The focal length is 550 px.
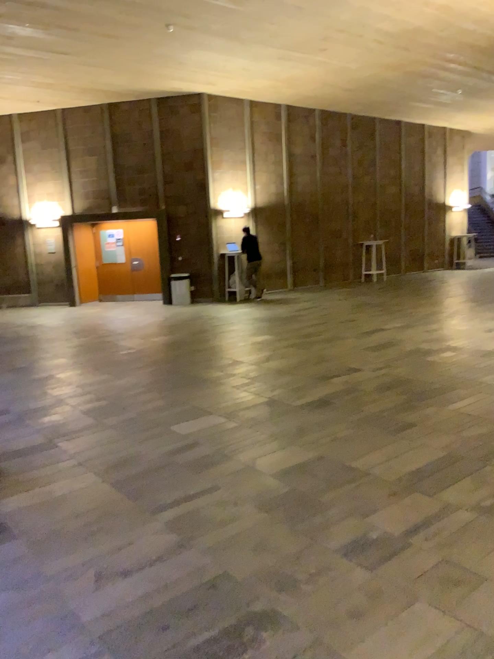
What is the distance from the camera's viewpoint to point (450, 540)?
2508 mm

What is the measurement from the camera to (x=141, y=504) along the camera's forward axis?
9.90 ft

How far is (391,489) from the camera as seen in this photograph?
3047 mm

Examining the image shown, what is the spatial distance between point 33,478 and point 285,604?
1977 millimetres

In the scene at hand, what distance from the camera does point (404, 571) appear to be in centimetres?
231

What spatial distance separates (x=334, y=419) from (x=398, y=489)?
1226mm

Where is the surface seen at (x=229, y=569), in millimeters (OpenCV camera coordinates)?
(-74, 1074, 2387)

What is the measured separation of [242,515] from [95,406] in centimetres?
243

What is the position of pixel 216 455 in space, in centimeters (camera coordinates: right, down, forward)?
(-20, 89, 365)

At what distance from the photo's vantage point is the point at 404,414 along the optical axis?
4.27m

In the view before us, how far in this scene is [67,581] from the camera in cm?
234

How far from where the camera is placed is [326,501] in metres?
2.94

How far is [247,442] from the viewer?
12.7 ft

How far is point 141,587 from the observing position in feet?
7.51

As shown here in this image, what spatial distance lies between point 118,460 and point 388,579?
78.8 inches

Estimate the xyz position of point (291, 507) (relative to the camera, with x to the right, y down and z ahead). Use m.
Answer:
(0.24, 0.98, 2.91)
